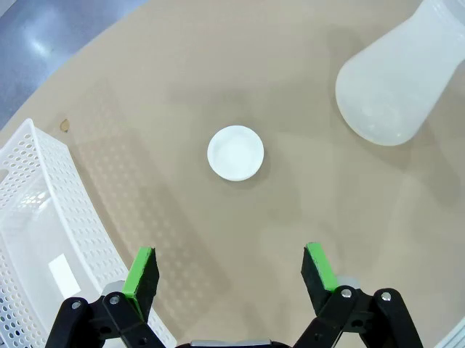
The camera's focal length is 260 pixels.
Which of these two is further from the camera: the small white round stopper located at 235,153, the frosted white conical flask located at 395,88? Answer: The small white round stopper
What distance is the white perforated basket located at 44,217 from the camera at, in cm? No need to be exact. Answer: ~27 centimetres
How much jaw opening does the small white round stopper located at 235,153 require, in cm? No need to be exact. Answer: ~5 centimetres
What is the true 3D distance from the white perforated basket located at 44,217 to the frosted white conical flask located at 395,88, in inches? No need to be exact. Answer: ~16 inches
